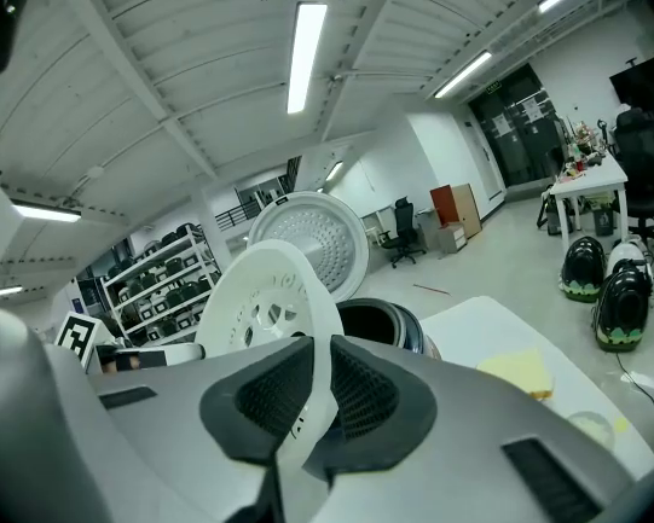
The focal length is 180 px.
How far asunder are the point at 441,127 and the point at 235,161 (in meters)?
3.83

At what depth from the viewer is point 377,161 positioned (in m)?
3.52

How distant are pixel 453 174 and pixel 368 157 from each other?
75.23 inches

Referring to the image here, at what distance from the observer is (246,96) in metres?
1.45

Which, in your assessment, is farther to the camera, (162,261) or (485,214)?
(485,214)

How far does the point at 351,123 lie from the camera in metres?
2.95

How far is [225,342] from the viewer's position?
208mm

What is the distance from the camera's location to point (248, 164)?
8.913ft

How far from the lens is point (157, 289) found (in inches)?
92.22

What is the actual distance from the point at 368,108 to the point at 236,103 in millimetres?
2289

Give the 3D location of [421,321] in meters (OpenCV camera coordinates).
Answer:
(0.298, 0.196, 0.536)

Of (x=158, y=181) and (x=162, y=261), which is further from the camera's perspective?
(x=162, y=261)

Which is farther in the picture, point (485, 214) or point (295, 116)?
point (485, 214)

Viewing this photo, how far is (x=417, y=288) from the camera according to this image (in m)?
2.11

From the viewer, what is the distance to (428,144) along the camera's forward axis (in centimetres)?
249.0

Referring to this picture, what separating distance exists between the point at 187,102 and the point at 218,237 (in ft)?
6.63

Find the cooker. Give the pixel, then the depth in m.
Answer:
[377, 324], 0.304 m

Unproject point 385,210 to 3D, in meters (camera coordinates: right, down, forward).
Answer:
(1.258, -1.084, 3.739)

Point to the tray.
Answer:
[266,290]
